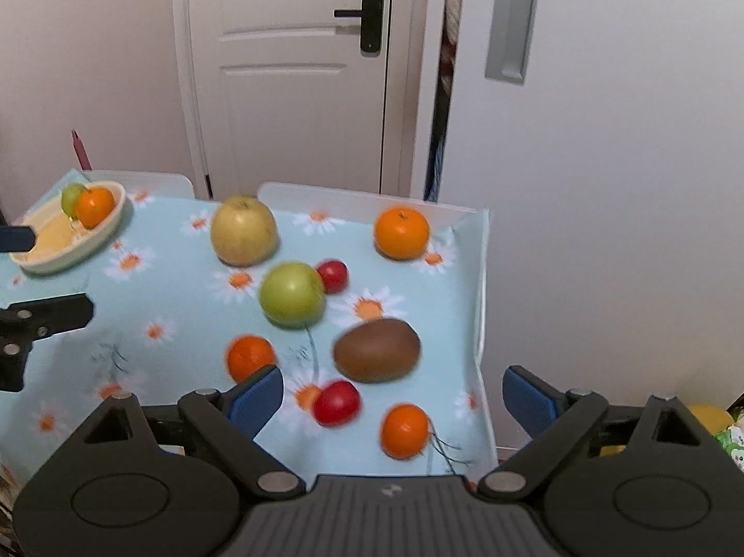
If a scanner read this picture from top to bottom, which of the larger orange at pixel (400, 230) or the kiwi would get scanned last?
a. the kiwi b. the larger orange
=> a. the kiwi
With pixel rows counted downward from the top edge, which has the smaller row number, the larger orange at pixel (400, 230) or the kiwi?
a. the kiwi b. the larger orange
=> b. the larger orange
